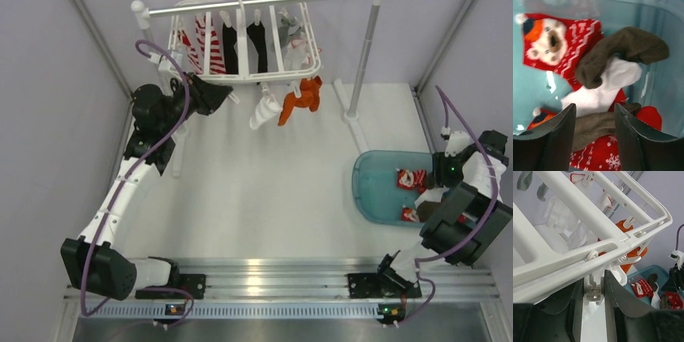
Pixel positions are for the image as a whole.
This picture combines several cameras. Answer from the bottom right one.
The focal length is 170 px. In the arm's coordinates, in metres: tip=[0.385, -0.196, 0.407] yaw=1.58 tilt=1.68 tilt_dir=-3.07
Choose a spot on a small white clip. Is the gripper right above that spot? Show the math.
Small white clip: pixel (594, 294)
Going straight down, the gripper lands at: (593, 274)
Offset right in the picture ≈ -0.002 m
Offset up in the picture ≈ -0.026 m
Picture right, in the arm's axes = (cos(yaw), sin(yaw)) = (cos(1.58), sin(1.58)) = (-0.009, 1.000)
Picture up, in the arm's axes = (-sin(yaw), cos(yaw)) = (-1.000, -0.009)
Move = offset right * picture right + offset up * picture up = -0.002 * (-0.009, 1.000) + (-0.026) * (-1.000, -0.009) = (0.026, -0.002) m
New position = tip + move = (0.385, -0.196) + (0.026, -0.002) = (0.411, -0.198) m
Distance to move = sqrt(0.026^2 + (-0.002)^2) = 0.026 m
Lined up (within 0.02 m)? 0.026 >= 0.02, so no
